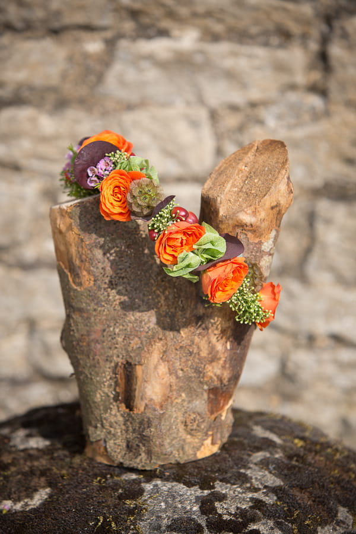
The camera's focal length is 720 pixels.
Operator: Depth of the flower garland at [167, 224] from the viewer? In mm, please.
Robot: 708 millimeters
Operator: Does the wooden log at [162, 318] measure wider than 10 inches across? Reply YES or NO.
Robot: NO
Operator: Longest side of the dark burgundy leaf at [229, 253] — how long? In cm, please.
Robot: 5.3 centimeters
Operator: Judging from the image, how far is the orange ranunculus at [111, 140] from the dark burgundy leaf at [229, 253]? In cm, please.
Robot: 18.4 centimeters
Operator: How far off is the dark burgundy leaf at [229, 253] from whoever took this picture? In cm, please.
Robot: 69.7 centimeters
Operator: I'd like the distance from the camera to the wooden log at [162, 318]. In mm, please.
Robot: 767 millimeters
